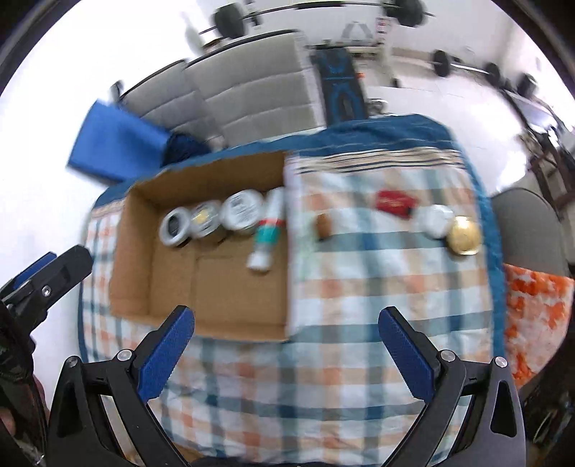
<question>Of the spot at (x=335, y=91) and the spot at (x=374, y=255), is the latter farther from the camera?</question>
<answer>no</answer>
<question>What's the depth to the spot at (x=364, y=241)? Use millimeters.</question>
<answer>327 mm from the camera.</answer>
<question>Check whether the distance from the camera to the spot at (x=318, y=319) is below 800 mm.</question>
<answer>yes</answer>
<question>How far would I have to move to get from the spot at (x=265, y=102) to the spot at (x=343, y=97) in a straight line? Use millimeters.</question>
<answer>I'd say 735 mm.</answer>
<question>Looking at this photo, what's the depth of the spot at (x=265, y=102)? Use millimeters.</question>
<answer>Close to 646 mm.</answer>
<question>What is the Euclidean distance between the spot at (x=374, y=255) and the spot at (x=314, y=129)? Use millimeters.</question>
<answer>Estimated: 626 mm.</answer>
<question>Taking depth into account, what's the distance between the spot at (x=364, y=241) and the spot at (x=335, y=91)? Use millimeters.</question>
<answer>Just about 1238 mm.</answer>
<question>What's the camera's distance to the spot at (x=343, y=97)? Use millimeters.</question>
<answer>Roughly 1097 mm.</answer>
